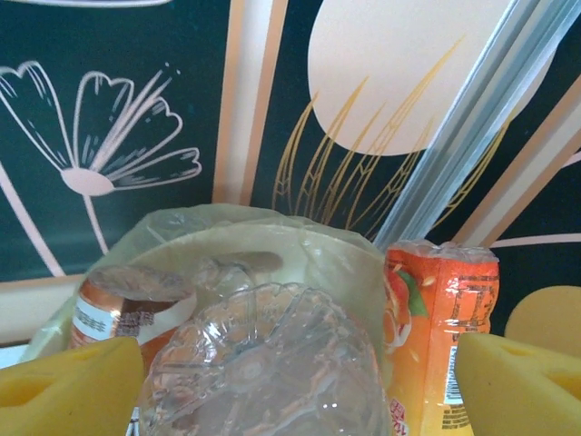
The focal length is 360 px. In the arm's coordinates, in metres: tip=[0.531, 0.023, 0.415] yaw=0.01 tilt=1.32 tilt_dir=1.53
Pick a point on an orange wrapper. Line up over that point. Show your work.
Orange wrapper: pixel (440, 318)
Where the gripper would land: (267, 432)
Error right in the image: about 0.090 m
Error up in the image: about 0.059 m
Image right, in the arm's axes = (cos(yaw), sin(yaw)) = (cos(0.01), sin(0.01)) = (1.000, 0.010)
Image up, in the arm's axes = (-sin(yaw), cos(yaw)) = (-0.010, 1.000)
Move = error right * image right + error up * image up = 0.090 * (1.000, 0.010) + 0.059 * (-0.010, 1.000) = (0.089, 0.060) m
New position = tip + move = (0.531, 0.023) + (0.089, 0.060) = (0.620, 0.083) m
Length of the move = sqrt(0.089^2 + 0.060^2) = 0.107 m
Lined up to begin with (within 0.02 m)? 0.107 >= 0.02, so no
